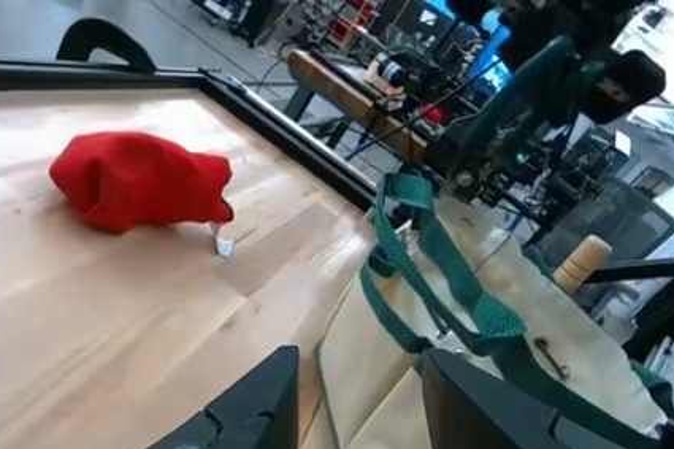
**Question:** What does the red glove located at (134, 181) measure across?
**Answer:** 6.6cm.

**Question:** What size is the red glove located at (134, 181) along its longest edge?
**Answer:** 12.5cm.

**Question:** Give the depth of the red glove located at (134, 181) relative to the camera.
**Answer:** 35.1cm.

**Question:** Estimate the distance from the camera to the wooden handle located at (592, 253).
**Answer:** 34.5cm.

